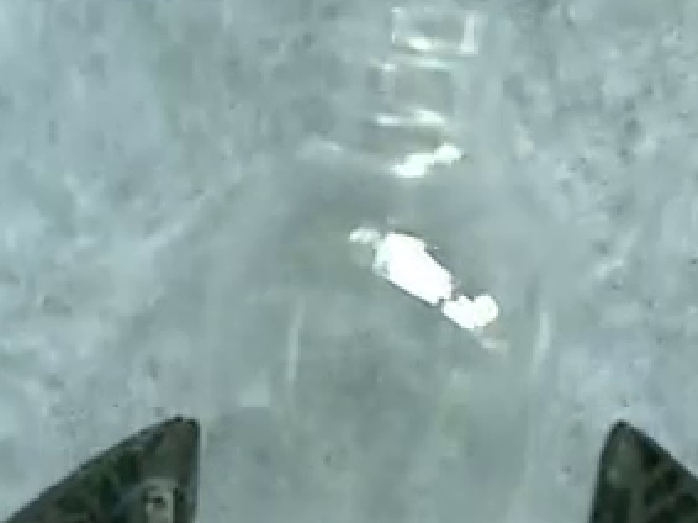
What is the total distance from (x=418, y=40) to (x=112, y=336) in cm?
5.5

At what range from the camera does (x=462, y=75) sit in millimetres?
141

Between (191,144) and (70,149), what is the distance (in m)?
0.015

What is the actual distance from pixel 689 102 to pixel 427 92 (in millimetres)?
33

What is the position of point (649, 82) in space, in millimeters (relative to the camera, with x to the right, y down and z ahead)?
(38, -23, 143)

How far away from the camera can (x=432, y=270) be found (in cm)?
14.7

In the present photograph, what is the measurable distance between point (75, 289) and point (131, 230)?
11mm

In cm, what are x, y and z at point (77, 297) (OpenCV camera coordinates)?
(-3.6, 0.5, 14.5)

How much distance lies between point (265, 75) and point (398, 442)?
0.053 meters

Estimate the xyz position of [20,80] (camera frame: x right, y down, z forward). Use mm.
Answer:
(-41, -23, 139)

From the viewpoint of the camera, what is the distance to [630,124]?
0.144 m

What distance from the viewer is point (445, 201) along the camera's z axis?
145 mm

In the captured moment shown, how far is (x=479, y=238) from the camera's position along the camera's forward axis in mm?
146

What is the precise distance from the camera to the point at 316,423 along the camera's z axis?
15.0 centimetres

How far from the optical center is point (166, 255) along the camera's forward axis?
0.144m

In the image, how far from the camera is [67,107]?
0.140 m

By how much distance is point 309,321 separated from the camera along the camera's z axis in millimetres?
147
